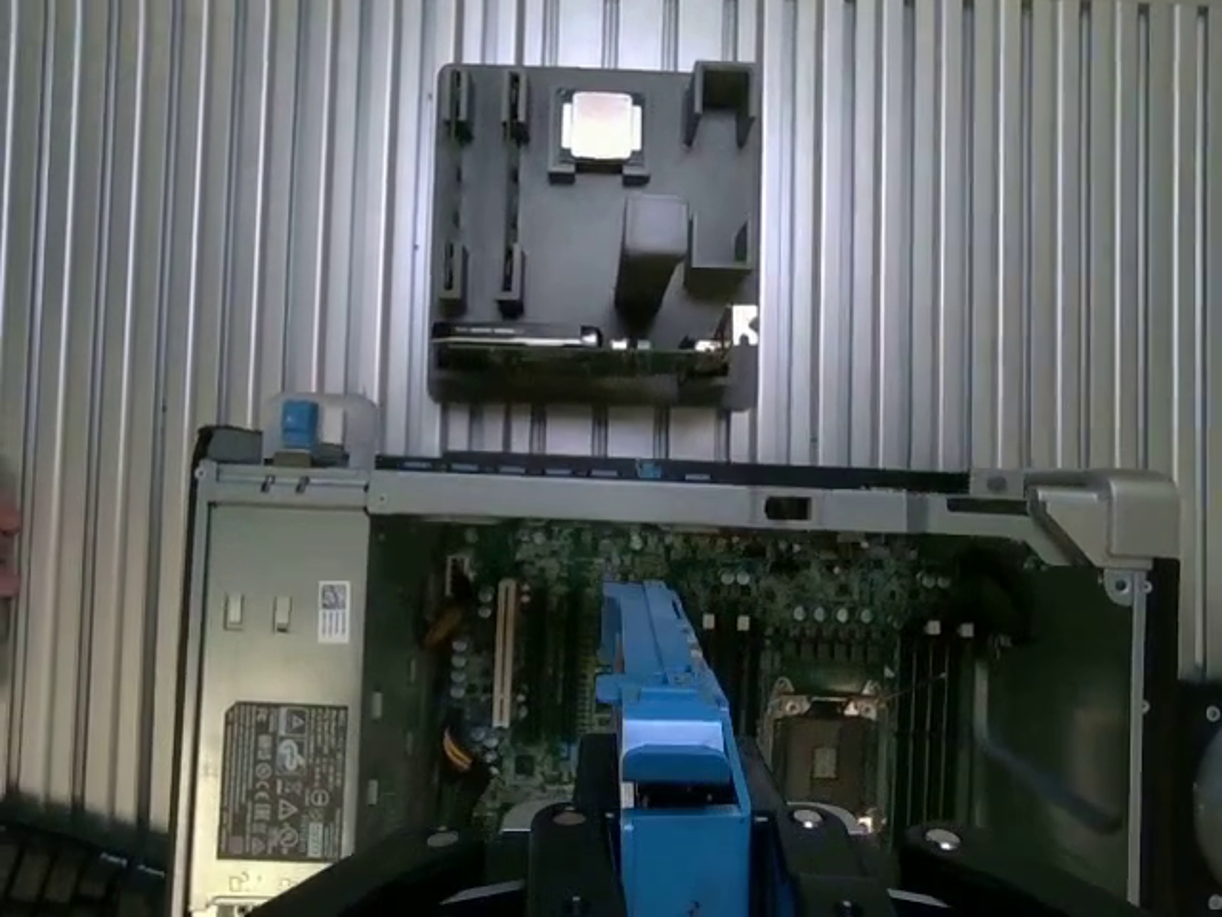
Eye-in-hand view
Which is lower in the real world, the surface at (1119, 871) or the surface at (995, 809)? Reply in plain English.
The surface at (995, 809) is lower.

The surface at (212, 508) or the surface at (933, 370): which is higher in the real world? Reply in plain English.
It's the surface at (212, 508).

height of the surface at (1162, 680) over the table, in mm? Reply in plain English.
Its height is 167 mm.

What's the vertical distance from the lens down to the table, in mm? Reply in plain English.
The camera is at 478 mm.

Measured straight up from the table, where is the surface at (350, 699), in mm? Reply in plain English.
It's 164 mm up.

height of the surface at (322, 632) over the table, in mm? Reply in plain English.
Its height is 165 mm.

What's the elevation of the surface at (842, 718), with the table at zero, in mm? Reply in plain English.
It's 18 mm up.

